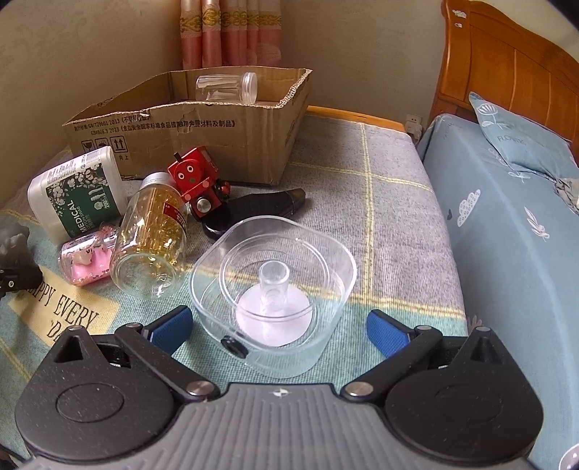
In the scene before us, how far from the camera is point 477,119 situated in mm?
842

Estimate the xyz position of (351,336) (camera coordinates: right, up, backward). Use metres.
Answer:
(0.042, -0.051, -0.147)

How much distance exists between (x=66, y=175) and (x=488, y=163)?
2.997ft

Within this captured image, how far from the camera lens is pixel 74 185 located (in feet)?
0.537

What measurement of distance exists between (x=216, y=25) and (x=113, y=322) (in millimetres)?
704

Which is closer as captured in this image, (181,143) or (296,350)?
(296,350)

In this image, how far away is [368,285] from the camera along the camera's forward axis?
0.171 meters

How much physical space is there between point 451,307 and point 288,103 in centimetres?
20.5

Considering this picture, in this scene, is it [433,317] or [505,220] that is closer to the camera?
[433,317]

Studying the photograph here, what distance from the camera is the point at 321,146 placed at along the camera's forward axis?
30.7cm

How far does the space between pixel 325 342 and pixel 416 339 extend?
7.1 cm

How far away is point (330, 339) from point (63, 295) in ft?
0.634

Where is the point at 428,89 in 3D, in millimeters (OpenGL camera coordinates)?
(720, 773, -992)

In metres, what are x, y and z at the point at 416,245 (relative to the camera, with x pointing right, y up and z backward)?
(0.110, 0.002, -0.198)

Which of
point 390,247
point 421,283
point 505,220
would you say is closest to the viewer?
point 421,283

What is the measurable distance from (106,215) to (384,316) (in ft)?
0.736

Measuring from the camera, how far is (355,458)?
0.117 feet

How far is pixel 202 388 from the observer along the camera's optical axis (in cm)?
5.7

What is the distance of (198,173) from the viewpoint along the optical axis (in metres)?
0.176

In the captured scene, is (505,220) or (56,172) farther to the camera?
(505,220)

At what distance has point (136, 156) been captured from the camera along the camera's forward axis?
23.1cm

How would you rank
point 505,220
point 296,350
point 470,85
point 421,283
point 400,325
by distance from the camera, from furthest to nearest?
point 470,85 → point 505,220 → point 421,283 → point 296,350 → point 400,325

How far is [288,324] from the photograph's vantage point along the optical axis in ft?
0.496
